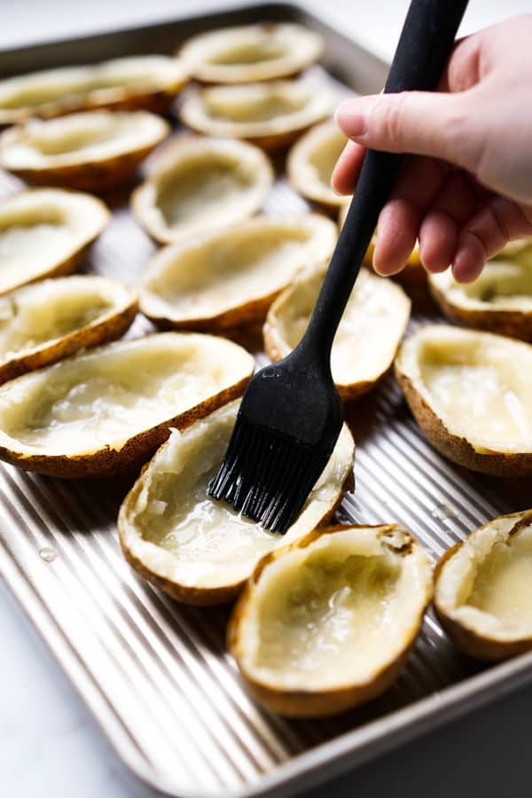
* **camera-to-brown potato skin at (205,592) distance (millimetres):** 477
* **the potato half at (205,524) camera range (millimetres):** 513
* **the surface at (113,597) depth estimate (millimetres):** 502
* **camera depth of the surface at (279,457) (millimetres):** 507
